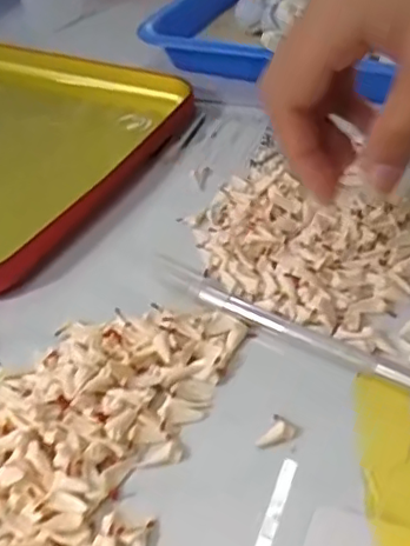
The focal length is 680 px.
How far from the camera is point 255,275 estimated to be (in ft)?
0.98

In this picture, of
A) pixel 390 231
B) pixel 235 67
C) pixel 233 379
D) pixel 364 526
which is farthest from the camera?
pixel 235 67

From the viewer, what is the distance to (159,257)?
312mm

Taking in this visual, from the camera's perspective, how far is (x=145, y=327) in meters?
0.28

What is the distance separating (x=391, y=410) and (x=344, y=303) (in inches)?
2.11

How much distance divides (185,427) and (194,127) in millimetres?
214

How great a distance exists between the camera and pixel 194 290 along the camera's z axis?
29.1 centimetres

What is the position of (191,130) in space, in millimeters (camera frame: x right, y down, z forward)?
(-8, -84, 405)

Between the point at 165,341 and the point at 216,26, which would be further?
the point at 216,26

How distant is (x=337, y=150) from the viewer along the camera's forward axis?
291 mm

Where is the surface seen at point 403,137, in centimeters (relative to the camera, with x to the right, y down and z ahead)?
(7.3, -5.0, 25.0)

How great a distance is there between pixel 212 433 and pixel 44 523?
6.5 cm

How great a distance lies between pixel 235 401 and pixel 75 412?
0.192 ft

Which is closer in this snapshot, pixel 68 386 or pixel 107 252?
pixel 68 386

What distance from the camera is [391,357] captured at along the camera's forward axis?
26.1cm

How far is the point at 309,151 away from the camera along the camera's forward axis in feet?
0.84

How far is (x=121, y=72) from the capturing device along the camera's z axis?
17.19 inches

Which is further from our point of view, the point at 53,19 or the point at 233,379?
the point at 53,19

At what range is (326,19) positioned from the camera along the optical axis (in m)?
0.24

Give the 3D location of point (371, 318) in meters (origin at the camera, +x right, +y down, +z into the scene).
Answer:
(0.068, 0.019, 0.278)

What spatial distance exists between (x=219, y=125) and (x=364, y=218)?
0.402 feet

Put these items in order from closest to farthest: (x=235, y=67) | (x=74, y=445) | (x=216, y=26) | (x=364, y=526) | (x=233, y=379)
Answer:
(x=364, y=526)
(x=74, y=445)
(x=233, y=379)
(x=235, y=67)
(x=216, y=26)

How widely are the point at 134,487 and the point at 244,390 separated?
55mm
